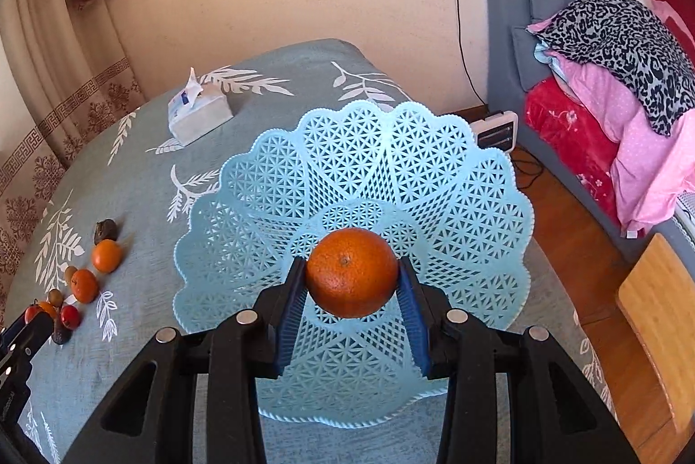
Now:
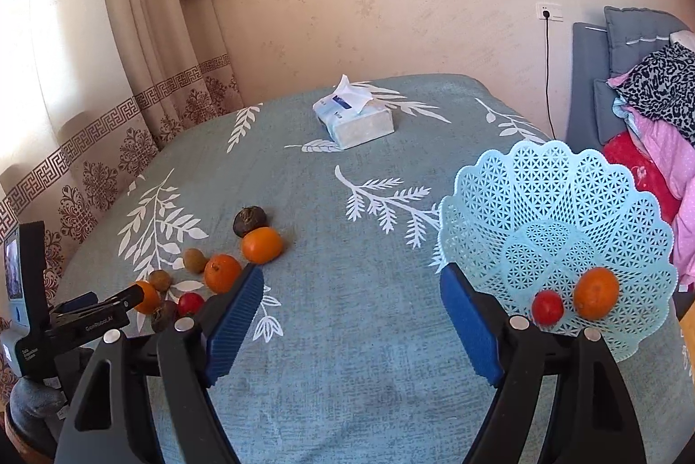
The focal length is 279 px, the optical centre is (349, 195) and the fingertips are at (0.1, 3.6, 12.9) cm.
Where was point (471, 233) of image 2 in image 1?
[244, 228]
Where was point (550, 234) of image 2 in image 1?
[352, 219]
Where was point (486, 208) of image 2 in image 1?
[269, 196]
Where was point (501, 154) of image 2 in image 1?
[286, 132]
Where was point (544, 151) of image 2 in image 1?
[345, 116]
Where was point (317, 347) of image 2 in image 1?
[134, 345]
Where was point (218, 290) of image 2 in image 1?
[83, 301]
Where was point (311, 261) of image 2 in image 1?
[138, 266]
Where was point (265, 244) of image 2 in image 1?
[105, 256]
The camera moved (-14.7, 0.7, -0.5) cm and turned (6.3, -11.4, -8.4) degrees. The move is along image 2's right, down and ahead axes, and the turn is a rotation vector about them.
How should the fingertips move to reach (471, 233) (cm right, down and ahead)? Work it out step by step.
Same point in image 1: (244, 228)
Lens distortion: too large to triangulate
Depth ≈ 21.7 cm
Right of the camera ≈ 10.3 cm
Down from the camera ≈ 3.2 cm
Offset = (right, down, depth) - fingertips = (10.3, 3.2, 21.7) - (0.1, 3.6, 12.9) = (10.2, -0.4, 8.8) cm
Would closing now pinch that exact spot? no
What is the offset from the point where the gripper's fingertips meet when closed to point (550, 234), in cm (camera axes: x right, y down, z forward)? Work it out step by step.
Same point in image 1: (352, 219)
Lens distortion: too large to triangulate
Depth ≈ 20.6 cm
Right of the camera ≈ 18.6 cm
Down from the camera ≈ 3.6 cm
Offset = (right, down, depth) - fingertips = (18.6, 3.6, 20.6) - (0.1, 3.6, 12.9) = (18.5, 0.0, 7.7) cm
Would closing now pinch that exact spot? no
